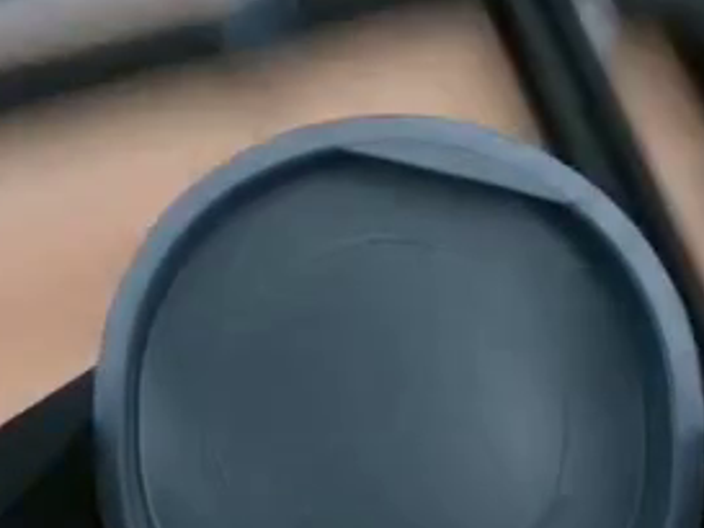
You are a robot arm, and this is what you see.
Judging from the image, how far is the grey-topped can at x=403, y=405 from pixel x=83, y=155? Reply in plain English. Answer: The real-world distance between the grey-topped can at x=403, y=405 and pixel x=83, y=155 is approximately 22.6 cm.
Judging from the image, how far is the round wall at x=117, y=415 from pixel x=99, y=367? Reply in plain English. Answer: The real-world distance between the round wall at x=117, y=415 and pixel x=99, y=367 is approximately 0.6 cm.
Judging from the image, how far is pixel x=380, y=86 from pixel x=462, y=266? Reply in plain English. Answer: The real-world distance between pixel x=380, y=86 and pixel x=462, y=266 is approximately 21.6 cm.
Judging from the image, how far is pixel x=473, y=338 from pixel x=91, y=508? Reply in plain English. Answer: The real-world distance between pixel x=473, y=338 and pixel x=91, y=508 is approximately 4.6 cm.
